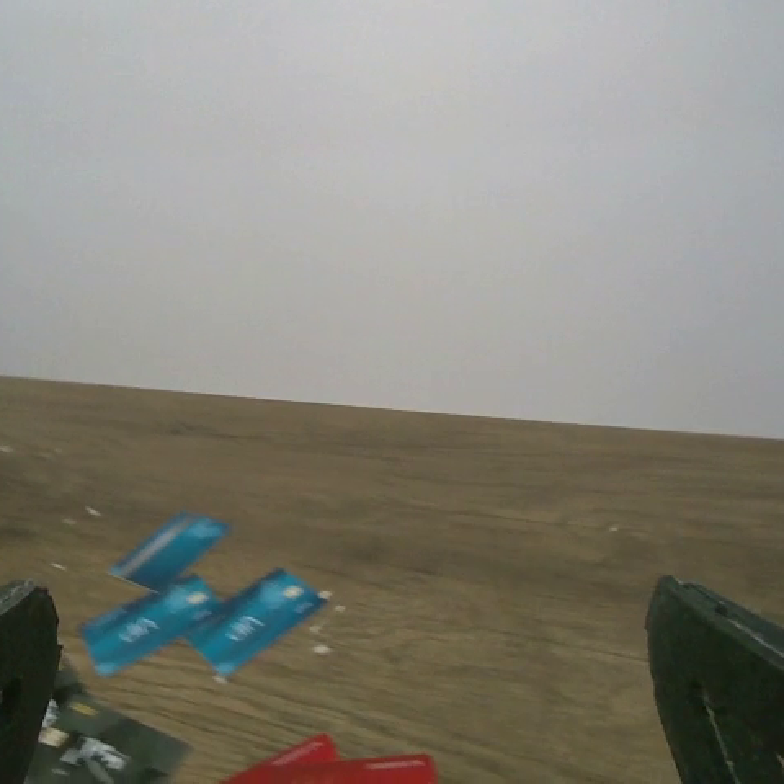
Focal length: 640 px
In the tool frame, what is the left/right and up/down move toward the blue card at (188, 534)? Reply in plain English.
The sideways and vertical offset from the gripper's axis to the blue card at (188, 534) is 12.7 centimetres to the left and 24.8 centimetres down.
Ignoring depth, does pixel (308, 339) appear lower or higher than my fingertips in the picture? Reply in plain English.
Pixel (308, 339) is higher in the picture.
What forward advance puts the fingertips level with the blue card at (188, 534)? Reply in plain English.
Ignoring sideways offset, the blue card at (188, 534) is ahead of the fingertips along the gripper's axis by 34.0 centimetres.
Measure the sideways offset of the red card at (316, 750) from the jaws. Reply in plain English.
The TCP must translate sideways to align with the red card at (316, 750), by 1.6 centimetres to the left.
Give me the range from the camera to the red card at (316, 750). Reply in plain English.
The red card at (316, 750) has a depth from the camera of 33.2 centimetres.
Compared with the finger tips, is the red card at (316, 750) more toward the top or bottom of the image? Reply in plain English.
The red card at (316, 750) is nearer the bottom of the image than the finger tips.
